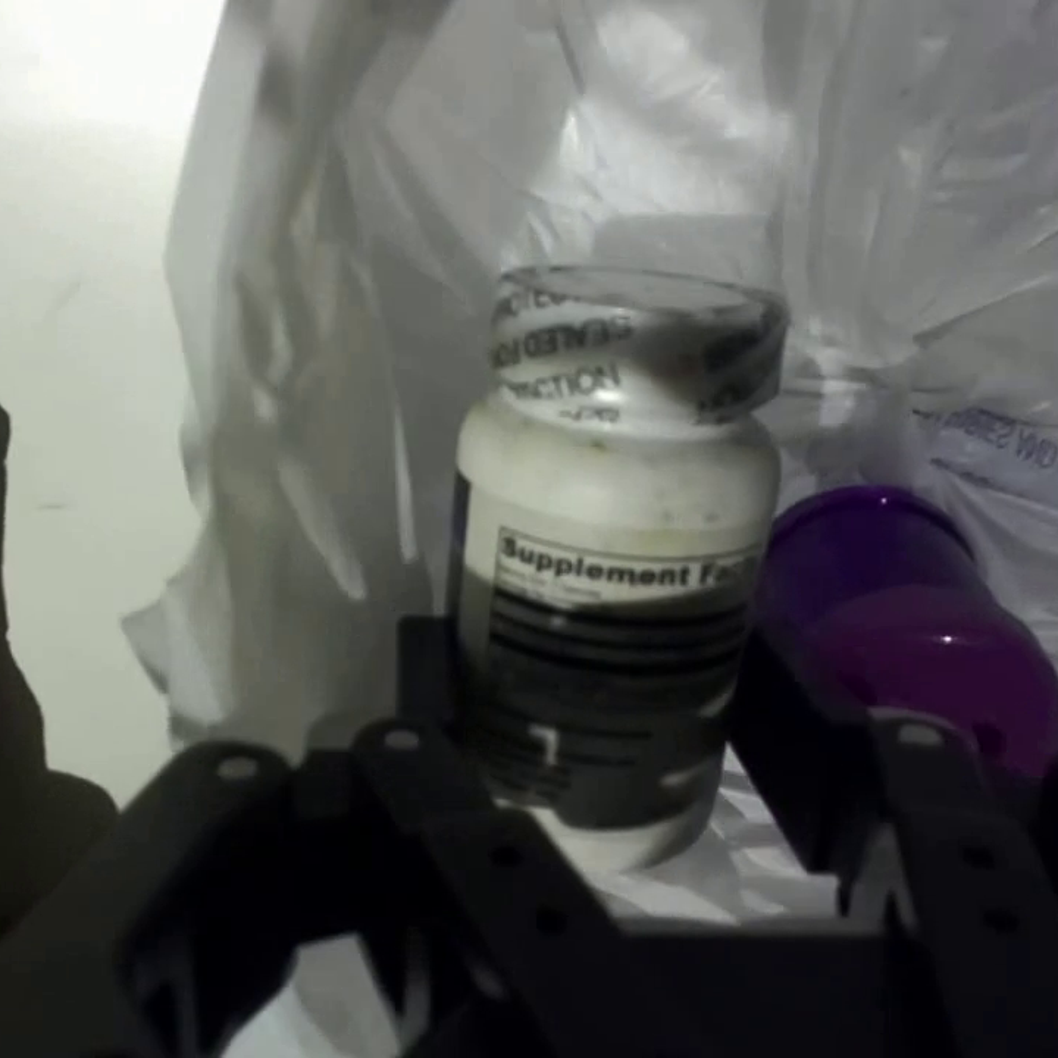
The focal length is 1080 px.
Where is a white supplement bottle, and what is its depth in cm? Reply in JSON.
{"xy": [616, 491], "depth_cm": 14.0}
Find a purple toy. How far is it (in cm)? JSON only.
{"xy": [910, 631], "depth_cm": 17.5}
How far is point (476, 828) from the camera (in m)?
0.100
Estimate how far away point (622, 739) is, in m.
0.151
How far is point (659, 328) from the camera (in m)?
0.137
